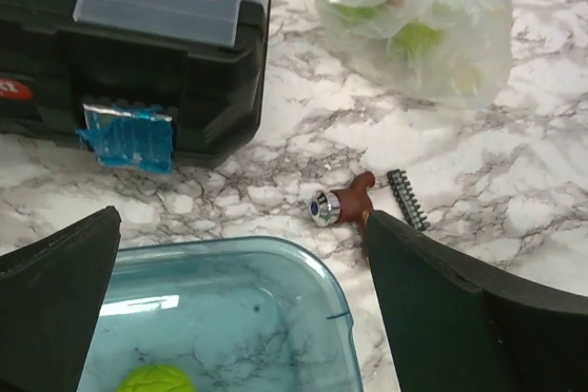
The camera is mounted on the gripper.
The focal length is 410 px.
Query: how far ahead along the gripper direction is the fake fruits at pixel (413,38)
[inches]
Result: approximately 13 inches
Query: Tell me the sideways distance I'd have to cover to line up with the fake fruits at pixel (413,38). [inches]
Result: 7 inches to the right
